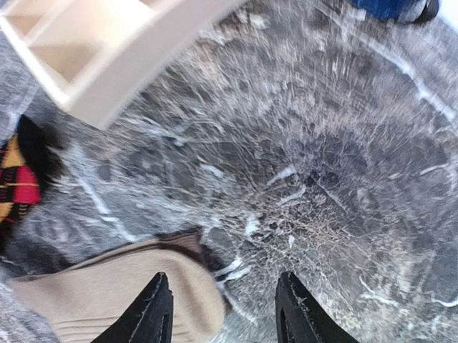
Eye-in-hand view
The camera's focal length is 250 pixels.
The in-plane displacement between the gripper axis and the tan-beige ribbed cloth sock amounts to 0.110 metres left and 0.068 metres down.
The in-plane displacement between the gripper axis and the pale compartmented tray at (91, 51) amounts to 0.115 metres left and 0.106 metres up.
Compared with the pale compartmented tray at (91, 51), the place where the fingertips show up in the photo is lower.
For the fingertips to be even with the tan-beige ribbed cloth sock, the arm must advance 0.031 metres.
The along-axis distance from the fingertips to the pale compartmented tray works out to 0.140 metres.
